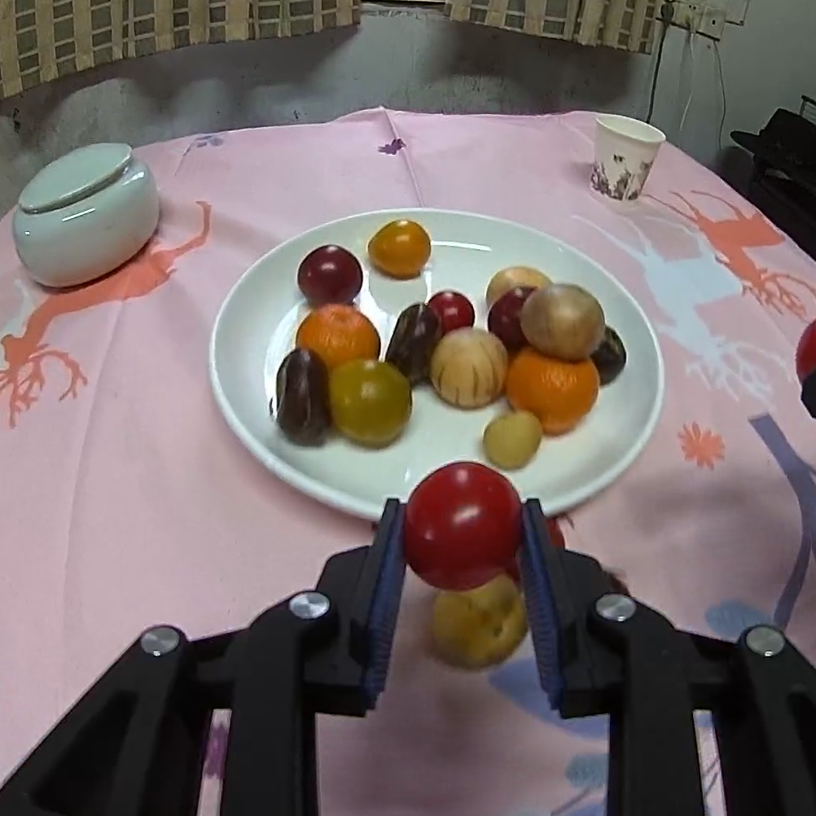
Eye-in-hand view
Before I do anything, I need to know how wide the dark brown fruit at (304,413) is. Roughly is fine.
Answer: 1 inch
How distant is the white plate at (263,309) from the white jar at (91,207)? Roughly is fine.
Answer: 7 inches
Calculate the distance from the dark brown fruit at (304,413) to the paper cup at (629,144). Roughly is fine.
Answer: 15 inches
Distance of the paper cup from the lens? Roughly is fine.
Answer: 16 inches
